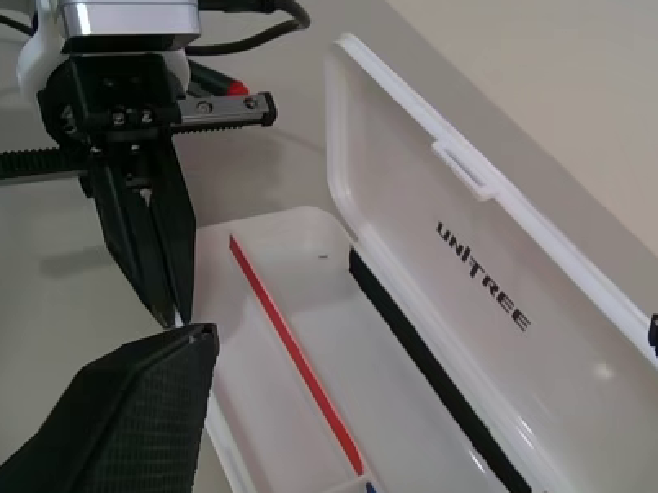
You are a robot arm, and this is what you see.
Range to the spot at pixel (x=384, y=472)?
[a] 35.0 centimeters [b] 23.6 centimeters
[b] 23.6 centimeters
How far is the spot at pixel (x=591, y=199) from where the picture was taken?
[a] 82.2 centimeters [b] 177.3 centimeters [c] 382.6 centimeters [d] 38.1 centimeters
[d] 38.1 centimeters
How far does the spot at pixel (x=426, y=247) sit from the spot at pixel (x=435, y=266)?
0.8 centimeters
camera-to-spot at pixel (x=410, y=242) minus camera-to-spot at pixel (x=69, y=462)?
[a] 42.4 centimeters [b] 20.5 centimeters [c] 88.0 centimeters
[b] 20.5 centimeters
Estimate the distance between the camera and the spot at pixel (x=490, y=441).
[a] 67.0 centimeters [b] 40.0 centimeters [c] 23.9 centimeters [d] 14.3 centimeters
[c] 23.9 centimeters
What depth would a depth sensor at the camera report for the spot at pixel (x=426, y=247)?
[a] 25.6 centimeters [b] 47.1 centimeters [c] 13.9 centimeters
[a] 25.6 centimeters
